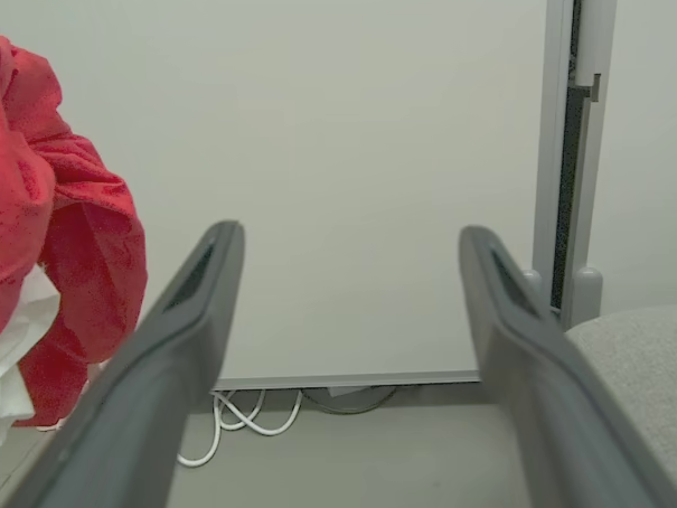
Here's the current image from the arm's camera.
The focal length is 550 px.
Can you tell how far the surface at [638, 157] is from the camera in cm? approx. 67.8 cm
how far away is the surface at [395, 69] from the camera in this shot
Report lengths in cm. approx. 64.7 cm
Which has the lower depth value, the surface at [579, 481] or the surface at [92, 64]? the surface at [579, 481]
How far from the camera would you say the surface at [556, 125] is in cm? approx. 66.8 cm
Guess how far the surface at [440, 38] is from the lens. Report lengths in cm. approx. 62.7 cm
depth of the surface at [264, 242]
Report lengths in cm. approx. 75.5 cm
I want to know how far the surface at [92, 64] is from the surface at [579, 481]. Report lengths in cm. approx. 73.1 cm
